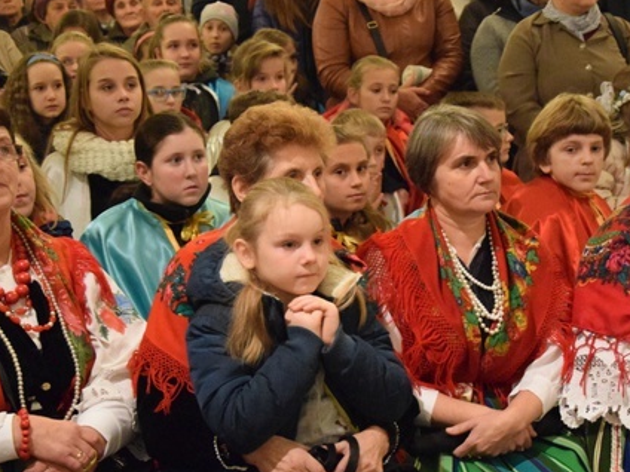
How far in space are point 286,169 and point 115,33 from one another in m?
4.48

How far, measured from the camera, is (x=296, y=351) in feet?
7.84

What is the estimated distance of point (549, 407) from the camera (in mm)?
2885

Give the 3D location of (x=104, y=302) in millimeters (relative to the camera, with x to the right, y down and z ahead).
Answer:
(-511, 161, 2947)

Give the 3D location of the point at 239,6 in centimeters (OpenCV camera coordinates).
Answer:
(-39, -119, 631)

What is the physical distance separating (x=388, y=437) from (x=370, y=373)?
0.73ft

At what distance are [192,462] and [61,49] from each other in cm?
331

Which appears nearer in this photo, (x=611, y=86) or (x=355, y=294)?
(x=355, y=294)

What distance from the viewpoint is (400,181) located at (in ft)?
14.7

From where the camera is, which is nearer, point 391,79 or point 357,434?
point 357,434

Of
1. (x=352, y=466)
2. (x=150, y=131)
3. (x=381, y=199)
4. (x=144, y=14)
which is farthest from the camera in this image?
(x=144, y=14)

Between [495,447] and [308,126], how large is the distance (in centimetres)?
88

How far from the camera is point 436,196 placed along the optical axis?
305cm

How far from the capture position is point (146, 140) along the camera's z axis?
3538mm

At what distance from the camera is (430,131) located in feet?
10.1

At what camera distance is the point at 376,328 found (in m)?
2.68

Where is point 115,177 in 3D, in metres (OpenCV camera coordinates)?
(-0.69, -0.20, 4.21)

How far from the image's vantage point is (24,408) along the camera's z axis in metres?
2.66

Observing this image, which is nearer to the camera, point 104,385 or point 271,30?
point 104,385

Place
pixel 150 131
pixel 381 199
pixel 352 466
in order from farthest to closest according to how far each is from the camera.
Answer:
pixel 381 199 → pixel 150 131 → pixel 352 466

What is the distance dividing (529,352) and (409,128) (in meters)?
1.95

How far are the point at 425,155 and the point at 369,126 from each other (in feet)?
2.90

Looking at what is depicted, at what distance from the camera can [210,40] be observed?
581cm
